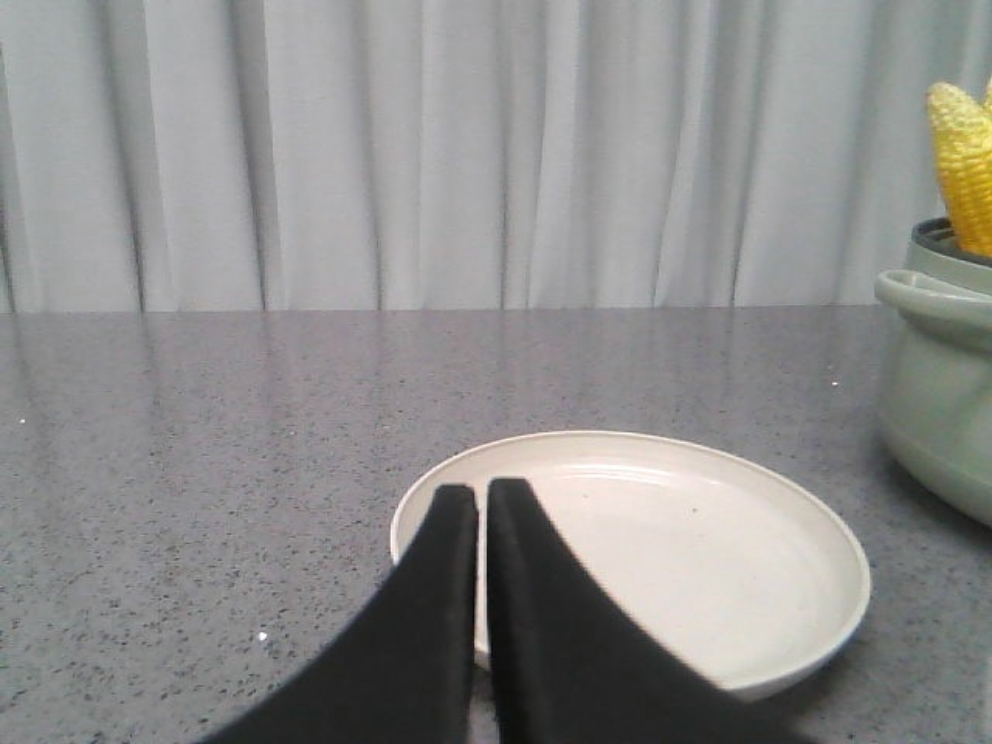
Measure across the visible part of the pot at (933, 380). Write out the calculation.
Actual size ≈ 15.0 cm
Edge pixels: (933, 220), (933, 492)
Apparent size = 492 − 220 = 272 px
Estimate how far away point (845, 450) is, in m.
0.464
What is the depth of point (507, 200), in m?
0.778
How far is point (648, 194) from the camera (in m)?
0.769
